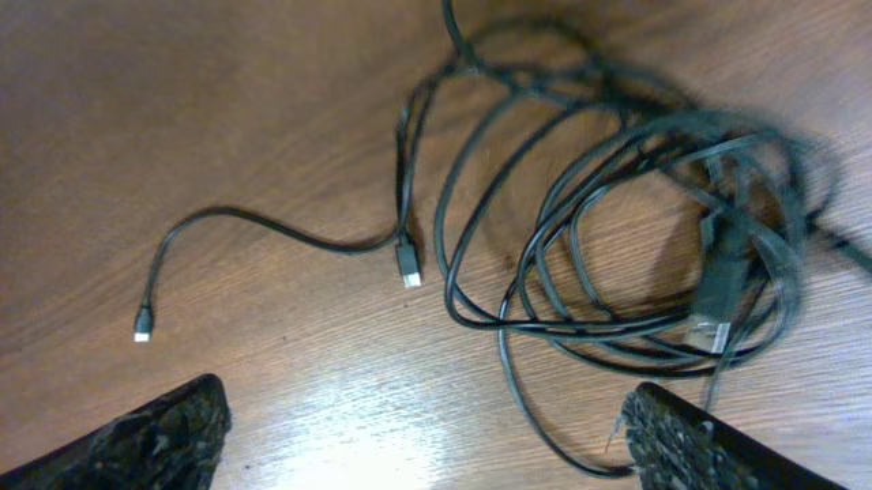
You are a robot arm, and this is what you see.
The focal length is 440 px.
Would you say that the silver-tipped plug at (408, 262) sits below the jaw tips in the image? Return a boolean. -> False.
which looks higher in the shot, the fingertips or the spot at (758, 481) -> The fingertips.
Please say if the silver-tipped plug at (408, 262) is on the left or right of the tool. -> Left.
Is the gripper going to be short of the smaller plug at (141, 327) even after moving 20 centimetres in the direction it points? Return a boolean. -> False
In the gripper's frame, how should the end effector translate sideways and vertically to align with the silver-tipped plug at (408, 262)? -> 0.014 metres left, 0.031 metres down.
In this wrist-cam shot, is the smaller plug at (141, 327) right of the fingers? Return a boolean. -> False
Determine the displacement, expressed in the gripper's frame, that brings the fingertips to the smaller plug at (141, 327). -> 0.198 metres left, 0.107 metres down, 0.169 metres forward.
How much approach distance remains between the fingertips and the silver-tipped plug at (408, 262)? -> Roughly 0.122 metres.
